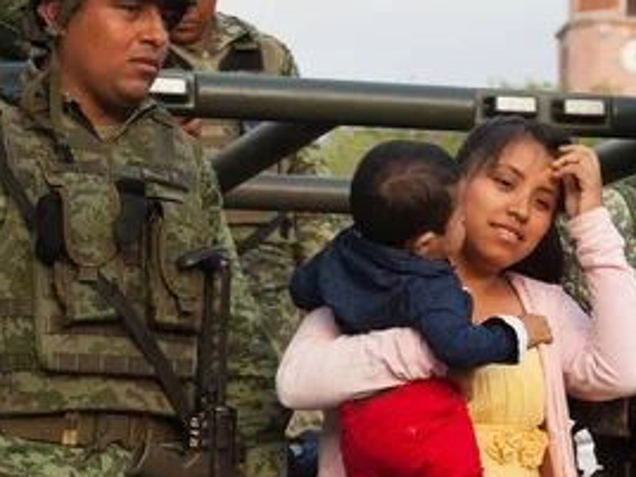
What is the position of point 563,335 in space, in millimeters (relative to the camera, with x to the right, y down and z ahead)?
(443, 175, 4061)

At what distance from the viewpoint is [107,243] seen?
3865mm

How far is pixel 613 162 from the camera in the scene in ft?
16.7

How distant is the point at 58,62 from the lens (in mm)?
4040

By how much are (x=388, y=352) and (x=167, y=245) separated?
47 centimetres

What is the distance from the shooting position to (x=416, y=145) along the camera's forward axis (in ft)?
12.7

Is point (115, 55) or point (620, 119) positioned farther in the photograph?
point (620, 119)

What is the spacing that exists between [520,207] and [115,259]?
707 mm

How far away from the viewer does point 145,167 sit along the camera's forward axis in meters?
4.00

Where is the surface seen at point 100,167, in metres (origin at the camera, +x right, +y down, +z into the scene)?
(-0.38, -0.12, 3.95)

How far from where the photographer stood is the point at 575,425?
4226 mm

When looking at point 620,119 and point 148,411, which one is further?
point 620,119

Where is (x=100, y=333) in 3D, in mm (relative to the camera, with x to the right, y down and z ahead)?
(-368, 161, 3856)

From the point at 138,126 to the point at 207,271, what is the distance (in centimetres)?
32

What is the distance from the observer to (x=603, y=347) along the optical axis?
3969 mm

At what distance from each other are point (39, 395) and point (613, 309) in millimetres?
1002

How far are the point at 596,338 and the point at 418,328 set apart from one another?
45cm

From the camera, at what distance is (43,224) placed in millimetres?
3819

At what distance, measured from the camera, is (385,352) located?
3695 millimetres

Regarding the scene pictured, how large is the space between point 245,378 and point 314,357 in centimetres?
37
